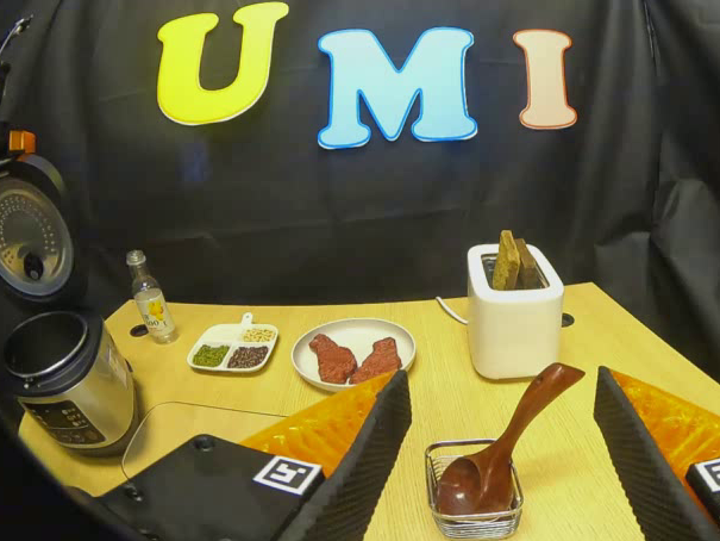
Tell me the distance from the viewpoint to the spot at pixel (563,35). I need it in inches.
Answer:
That's 27.9 inches.
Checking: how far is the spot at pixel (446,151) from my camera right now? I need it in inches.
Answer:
32.9 inches, roughly.
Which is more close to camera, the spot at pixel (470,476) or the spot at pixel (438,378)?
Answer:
The spot at pixel (470,476), I think.
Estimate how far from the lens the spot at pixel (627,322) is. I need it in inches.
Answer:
Somewhere near 22.4 inches.
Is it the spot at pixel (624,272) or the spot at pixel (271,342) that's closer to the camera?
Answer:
The spot at pixel (271,342) is closer to the camera.
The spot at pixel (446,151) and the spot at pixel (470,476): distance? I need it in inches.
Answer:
30.2 inches
